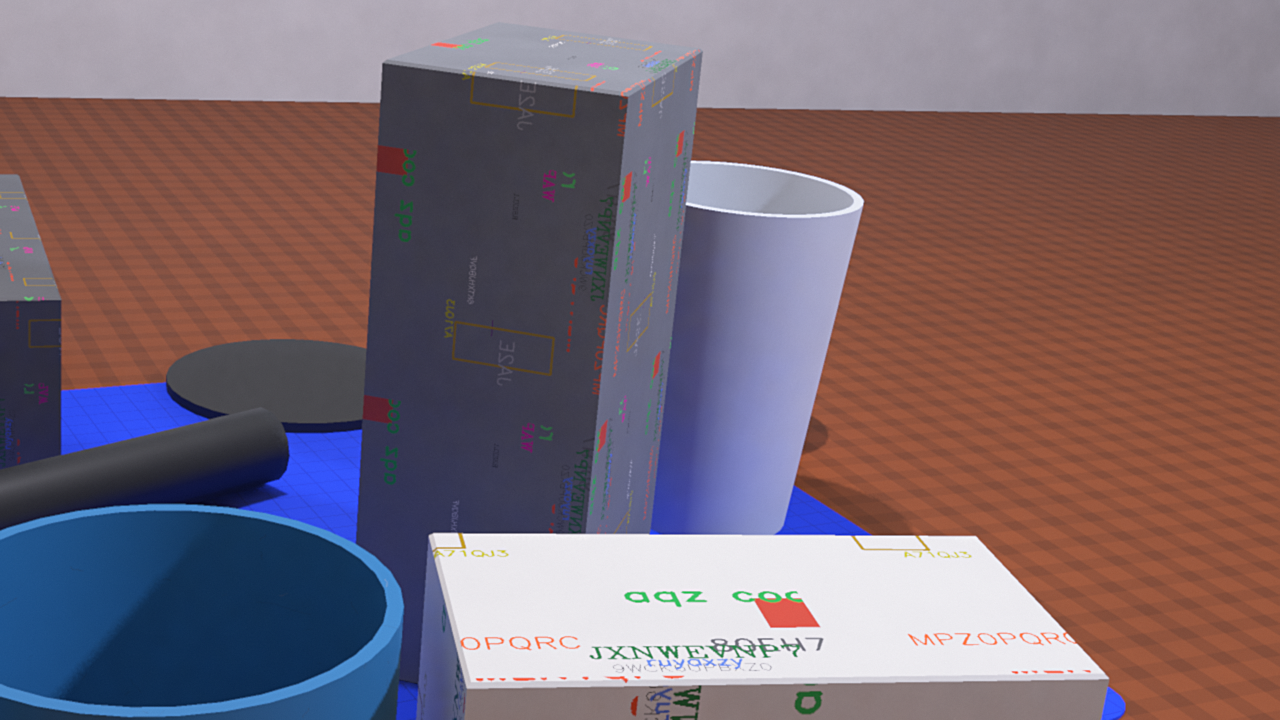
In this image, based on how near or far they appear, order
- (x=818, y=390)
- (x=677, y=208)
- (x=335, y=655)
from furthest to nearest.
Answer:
(x=818, y=390) > (x=677, y=208) > (x=335, y=655)

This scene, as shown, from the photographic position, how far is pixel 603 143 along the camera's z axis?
41.7 cm

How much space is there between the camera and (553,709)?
31.0 centimetres

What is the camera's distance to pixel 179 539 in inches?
14.25

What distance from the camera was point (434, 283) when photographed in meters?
0.436

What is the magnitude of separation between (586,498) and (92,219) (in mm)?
526

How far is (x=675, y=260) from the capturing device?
510 millimetres

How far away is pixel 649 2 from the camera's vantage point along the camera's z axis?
1343mm

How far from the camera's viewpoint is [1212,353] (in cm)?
86.0

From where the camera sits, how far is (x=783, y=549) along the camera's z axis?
1.227 ft

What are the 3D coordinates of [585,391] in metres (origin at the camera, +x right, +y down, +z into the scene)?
(-0.013, 0.008, 0.436)

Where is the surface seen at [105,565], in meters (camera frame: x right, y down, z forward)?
(-0.107, 0.041, 0.358)

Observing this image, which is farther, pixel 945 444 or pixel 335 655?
pixel 945 444

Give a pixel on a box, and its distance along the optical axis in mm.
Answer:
[520,291], 432 mm

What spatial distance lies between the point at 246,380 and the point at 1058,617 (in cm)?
31.0

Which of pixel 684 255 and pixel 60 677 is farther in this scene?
pixel 684 255

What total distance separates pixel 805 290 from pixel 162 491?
8.08 inches

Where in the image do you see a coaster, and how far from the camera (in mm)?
[275, 382], 672 mm

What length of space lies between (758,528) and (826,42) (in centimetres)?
90.2
